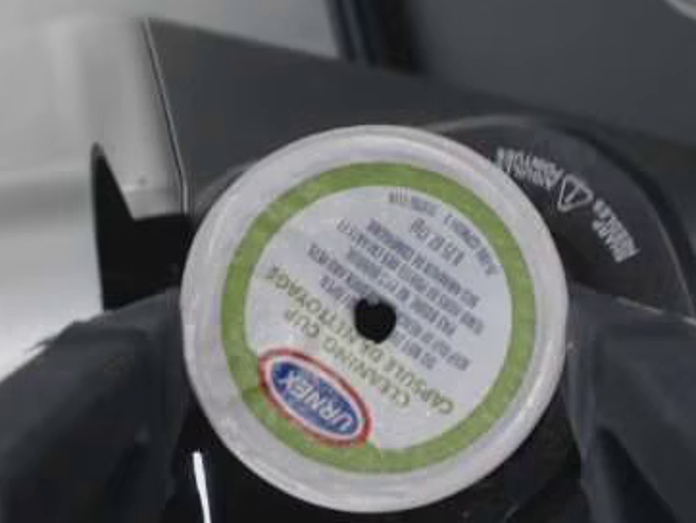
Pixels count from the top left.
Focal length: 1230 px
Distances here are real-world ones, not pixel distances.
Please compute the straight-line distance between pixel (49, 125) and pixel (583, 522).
roughly 15.3 centimetres

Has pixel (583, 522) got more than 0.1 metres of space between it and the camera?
yes

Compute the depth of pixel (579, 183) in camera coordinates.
roughly 21.1 centimetres

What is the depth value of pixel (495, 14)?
roughly 57.8 centimetres

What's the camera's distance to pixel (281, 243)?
roughly 12.5 centimetres

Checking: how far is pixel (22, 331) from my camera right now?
roughly 16.0 centimetres

